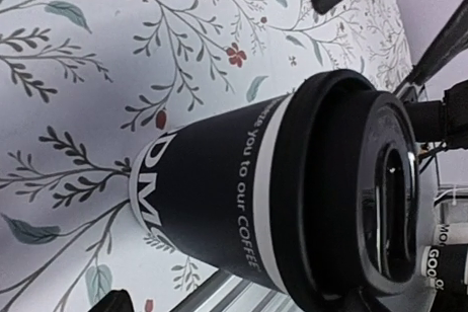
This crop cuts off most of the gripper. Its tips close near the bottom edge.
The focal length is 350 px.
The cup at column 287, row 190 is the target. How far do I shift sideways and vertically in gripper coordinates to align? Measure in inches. 0.5 right, then 1.4 up
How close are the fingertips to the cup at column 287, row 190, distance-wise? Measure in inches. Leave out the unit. 1.5
